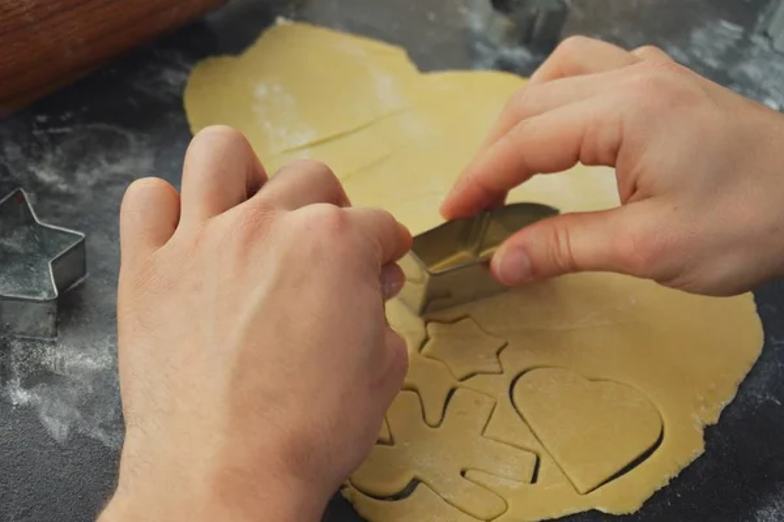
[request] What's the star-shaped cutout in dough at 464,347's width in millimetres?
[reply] Somewhere near 33 millimetres.
